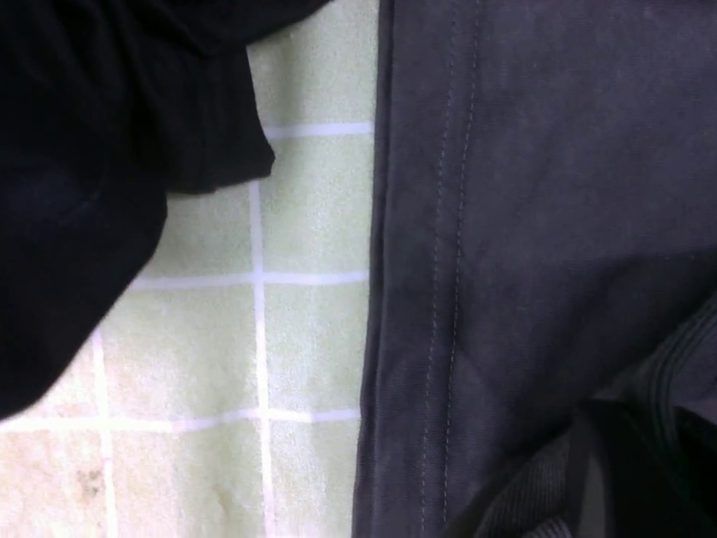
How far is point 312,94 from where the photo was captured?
173 millimetres

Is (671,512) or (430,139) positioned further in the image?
(430,139)

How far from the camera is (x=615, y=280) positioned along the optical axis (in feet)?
0.568

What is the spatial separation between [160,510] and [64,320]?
8.2 cm

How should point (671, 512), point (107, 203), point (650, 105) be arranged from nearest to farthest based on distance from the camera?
point (671, 512), point (107, 203), point (650, 105)

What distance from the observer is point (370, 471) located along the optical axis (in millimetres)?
190

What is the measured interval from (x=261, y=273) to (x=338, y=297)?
0.022 meters

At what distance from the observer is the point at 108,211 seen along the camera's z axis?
0.134 m

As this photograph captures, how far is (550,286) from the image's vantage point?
0.572 ft

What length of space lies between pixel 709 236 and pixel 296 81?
0.112 meters

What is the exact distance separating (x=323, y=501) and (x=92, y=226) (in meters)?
0.105

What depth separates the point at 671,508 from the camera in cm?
8.4

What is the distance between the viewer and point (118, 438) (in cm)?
19.3

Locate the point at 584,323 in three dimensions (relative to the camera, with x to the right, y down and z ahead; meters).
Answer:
(0.060, 0.014, 0.176)

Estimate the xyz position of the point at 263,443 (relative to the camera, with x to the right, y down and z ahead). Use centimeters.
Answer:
(-2.7, 4.9, 19.0)

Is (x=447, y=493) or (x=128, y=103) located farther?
(x=447, y=493)

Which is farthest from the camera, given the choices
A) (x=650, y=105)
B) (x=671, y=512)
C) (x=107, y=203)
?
(x=650, y=105)

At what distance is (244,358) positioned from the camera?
0.187m

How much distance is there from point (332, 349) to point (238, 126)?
64 mm

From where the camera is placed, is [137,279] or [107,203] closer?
[107,203]

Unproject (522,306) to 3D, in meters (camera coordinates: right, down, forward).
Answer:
(0.043, 0.010, 0.176)

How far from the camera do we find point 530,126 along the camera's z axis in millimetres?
170
